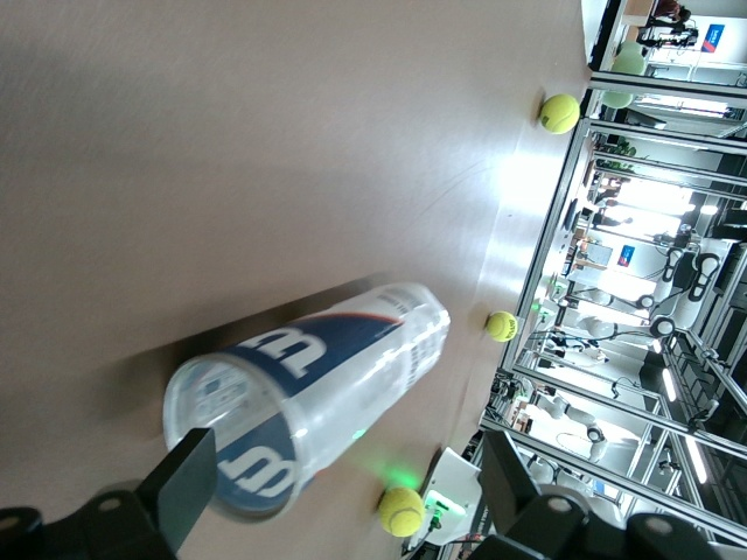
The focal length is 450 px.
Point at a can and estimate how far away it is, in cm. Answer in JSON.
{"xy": [286, 397], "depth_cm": 18.5}
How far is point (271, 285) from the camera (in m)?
0.252
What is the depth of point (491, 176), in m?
0.654
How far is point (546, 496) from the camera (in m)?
0.110
